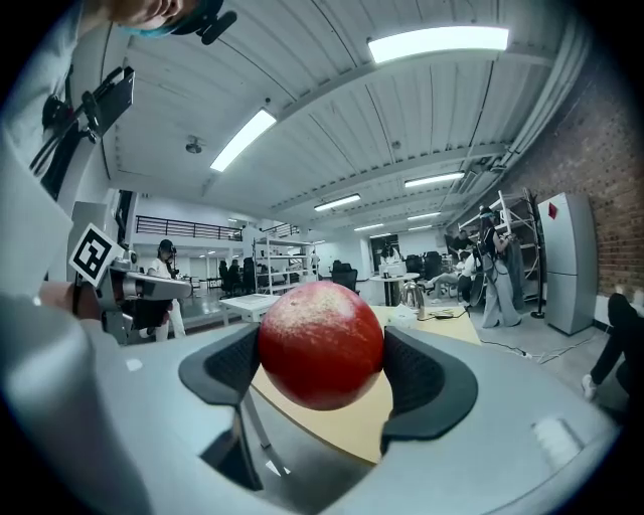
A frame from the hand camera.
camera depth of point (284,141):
1.86 m.
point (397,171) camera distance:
2.46 m.
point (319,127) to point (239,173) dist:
1.66 m.
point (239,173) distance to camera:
2.42 m.
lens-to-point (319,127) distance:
1.67 m.
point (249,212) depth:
3.67 m.
